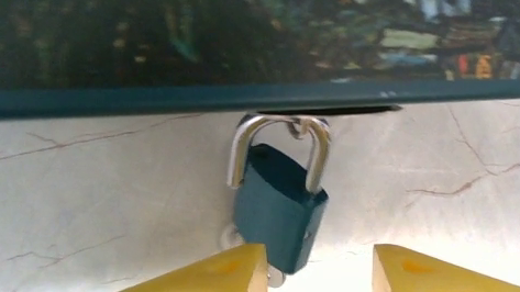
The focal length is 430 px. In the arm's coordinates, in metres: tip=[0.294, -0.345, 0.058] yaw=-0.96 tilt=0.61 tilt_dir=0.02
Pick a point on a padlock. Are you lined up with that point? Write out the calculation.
Padlock: pixel (279, 208)
Going straight down, the gripper lands at: (301, 251)
Gap right in the picture ≈ -0.006 m
Gap up in the picture ≈ 0.012 m
Picture right, in the arm's axes = (cos(yaw), sin(yaw)) = (cos(-0.96), sin(-0.96)) = (0.574, -0.819)
Picture up, in the arm's axes = (-sin(yaw), cos(yaw)) = (0.819, 0.574)
Move = gap right · picture right + gap up · picture up = -0.006 · (0.574, -0.819) + 0.012 · (0.819, 0.574) = (0.006, 0.012) m
Goal = tip + move = (0.294, -0.345) + (0.006, 0.012) = (0.300, -0.333) m
Distance to move = √(0.006² + 0.012²) = 0.013 m
Lined up (within 0.02 m)? 0.013 < 0.02, so yes
